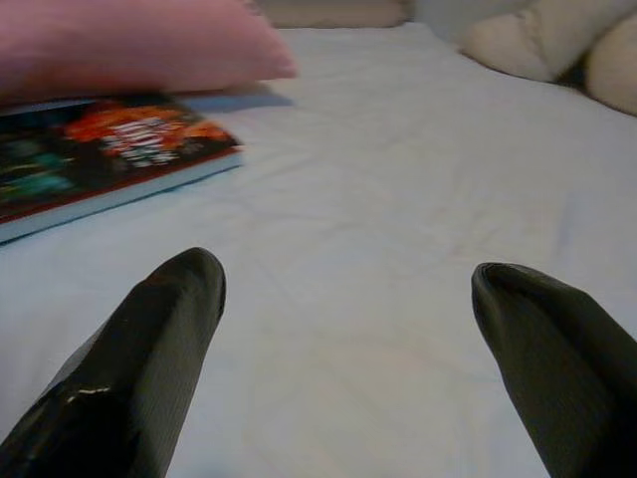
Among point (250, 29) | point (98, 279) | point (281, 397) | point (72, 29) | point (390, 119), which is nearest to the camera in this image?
point (281, 397)

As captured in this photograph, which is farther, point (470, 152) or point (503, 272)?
point (470, 152)

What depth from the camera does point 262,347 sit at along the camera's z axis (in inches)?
8.98

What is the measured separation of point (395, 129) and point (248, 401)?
40.4cm

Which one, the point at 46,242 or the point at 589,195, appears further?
the point at 589,195

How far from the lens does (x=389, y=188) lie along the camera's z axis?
39.3cm

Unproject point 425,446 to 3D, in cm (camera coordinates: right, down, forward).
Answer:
(5.2, 10.2, 19.8)

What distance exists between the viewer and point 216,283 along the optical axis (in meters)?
0.10

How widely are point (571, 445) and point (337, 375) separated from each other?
161mm

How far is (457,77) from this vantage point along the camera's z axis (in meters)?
0.79

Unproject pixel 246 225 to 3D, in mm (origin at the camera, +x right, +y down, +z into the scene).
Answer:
(-54, -9, 306)

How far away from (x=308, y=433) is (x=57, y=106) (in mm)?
366

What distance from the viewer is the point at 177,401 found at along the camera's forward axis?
76mm

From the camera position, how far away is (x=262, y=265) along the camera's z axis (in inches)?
10.91

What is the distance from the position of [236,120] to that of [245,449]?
0.35 metres

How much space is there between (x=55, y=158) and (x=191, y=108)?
0.17m

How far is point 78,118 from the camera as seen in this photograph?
1.189ft

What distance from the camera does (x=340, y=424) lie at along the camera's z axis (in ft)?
0.66

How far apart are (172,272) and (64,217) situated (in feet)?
0.80

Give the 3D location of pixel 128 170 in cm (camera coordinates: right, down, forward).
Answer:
(-14.7, -5.1, 31.3)

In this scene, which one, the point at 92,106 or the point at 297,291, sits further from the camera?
the point at 92,106

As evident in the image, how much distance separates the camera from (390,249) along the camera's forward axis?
0.32 meters

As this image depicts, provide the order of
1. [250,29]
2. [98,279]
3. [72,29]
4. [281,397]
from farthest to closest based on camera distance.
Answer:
[250,29], [72,29], [98,279], [281,397]
